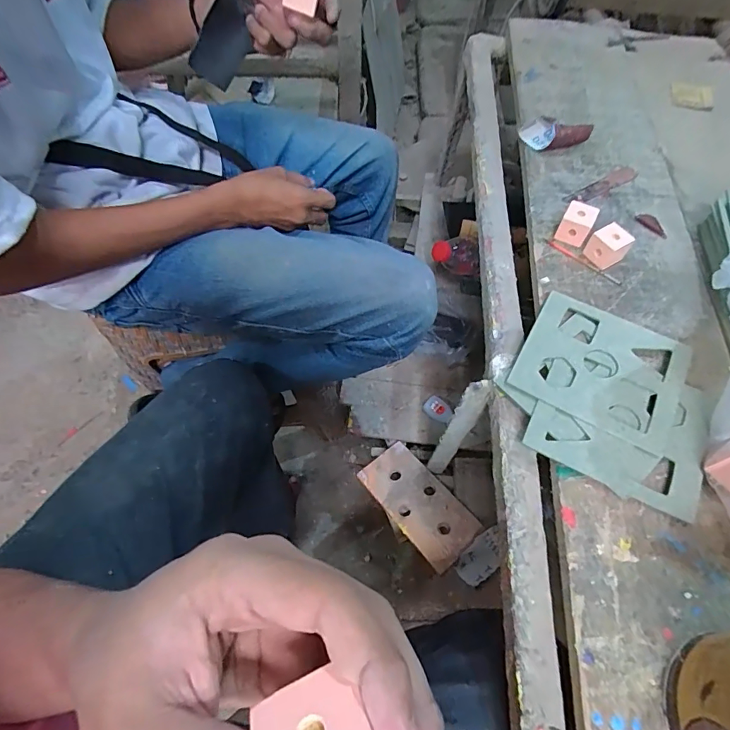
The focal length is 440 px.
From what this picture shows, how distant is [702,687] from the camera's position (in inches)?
10.10

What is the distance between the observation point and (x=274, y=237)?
1.588ft

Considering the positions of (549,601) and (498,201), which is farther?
(498,201)

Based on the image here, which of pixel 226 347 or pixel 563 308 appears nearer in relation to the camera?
pixel 563 308

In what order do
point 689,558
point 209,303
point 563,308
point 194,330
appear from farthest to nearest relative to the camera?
point 194,330
point 209,303
point 563,308
point 689,558

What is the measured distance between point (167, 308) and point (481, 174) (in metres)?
0.43

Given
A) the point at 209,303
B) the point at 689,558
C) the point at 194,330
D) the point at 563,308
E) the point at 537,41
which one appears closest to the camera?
the point at 689,558

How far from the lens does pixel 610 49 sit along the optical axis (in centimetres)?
69.6

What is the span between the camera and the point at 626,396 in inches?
15.21

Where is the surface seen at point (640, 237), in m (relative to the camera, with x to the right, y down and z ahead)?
(0.312, -0.144, 0.493)

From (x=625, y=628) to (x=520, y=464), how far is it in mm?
133

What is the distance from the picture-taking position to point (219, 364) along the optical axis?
528mm

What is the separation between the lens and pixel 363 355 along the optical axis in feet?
1.64

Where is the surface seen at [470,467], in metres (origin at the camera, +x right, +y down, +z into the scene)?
(0.164, 0.159, 0.677)

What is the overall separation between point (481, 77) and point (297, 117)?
0.30m

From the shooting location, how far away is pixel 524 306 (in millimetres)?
475

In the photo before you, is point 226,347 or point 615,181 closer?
point 615,181

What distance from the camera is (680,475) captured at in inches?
13.85

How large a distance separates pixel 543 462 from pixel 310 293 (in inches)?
10.95

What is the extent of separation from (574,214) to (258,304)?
35.3 centimetres

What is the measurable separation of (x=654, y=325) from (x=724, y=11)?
86.6 cm

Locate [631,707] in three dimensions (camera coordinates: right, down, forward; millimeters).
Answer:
(175, 225, 286)

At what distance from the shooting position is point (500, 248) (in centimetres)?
50.7
